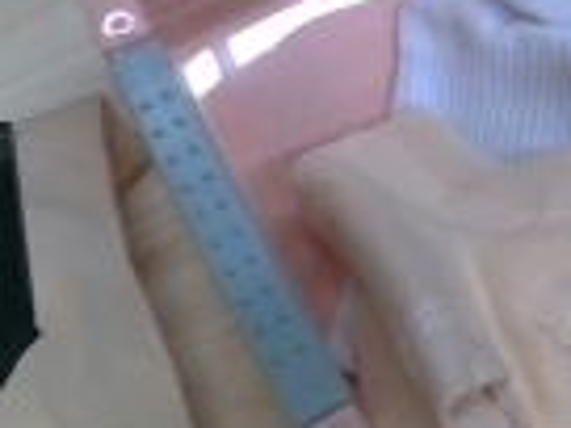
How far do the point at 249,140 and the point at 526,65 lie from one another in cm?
8.1

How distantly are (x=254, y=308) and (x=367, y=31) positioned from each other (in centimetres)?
12.7

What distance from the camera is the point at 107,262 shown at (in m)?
0.236

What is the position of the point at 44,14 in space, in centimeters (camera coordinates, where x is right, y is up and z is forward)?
(-7.0, 5.9, 27.3)

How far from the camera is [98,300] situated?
0.778 feet

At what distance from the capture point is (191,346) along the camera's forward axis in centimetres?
25.1

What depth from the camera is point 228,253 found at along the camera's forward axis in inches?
6.77

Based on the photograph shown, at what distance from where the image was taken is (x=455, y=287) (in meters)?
0.212

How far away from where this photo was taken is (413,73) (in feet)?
0.857

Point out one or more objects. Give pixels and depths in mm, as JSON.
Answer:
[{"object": "grey handle strip", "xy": [220, 232], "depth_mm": 173}]

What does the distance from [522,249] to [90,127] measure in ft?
0.380

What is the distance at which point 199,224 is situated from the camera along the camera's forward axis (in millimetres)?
174

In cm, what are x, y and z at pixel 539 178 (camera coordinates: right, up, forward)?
(6.7, 0.9, 23.4)

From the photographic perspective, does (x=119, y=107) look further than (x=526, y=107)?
Yes

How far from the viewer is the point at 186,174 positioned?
175mm

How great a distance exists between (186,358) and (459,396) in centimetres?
9.4
